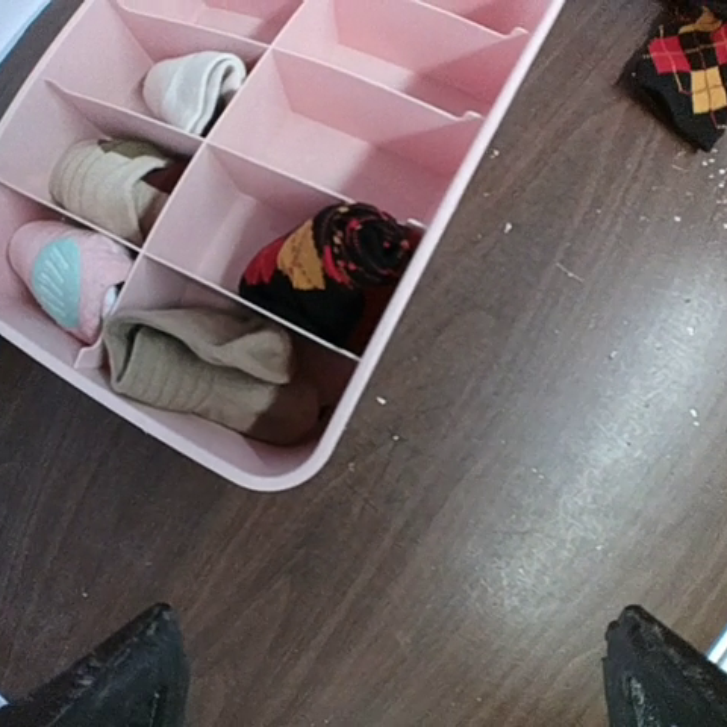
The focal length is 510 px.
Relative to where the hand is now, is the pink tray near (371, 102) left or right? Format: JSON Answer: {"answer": "left"}
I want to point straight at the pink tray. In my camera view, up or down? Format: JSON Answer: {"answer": "up"}
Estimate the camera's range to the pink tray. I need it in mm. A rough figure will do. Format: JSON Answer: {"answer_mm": 227}
